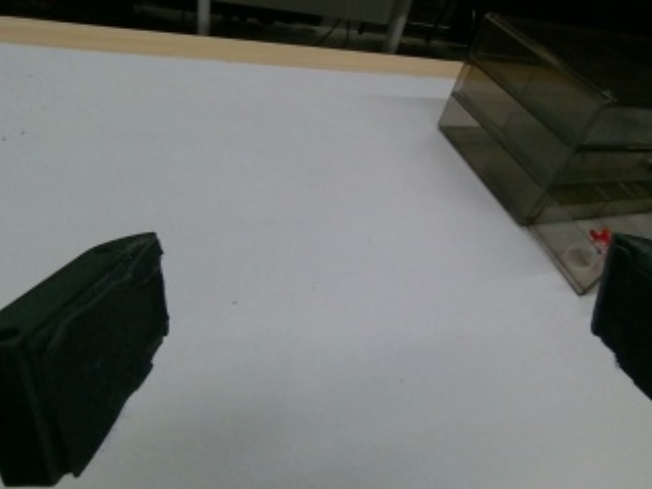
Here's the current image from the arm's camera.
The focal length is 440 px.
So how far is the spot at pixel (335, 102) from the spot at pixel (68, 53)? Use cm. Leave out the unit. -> 21.9
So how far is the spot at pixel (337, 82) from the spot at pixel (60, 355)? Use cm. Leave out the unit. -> 40.3
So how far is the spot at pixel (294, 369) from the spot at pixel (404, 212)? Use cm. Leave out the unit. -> 14.5
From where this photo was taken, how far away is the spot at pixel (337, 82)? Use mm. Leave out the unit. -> 424
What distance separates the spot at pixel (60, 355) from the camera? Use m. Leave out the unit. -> 0.062
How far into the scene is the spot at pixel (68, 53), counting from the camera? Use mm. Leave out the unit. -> 364
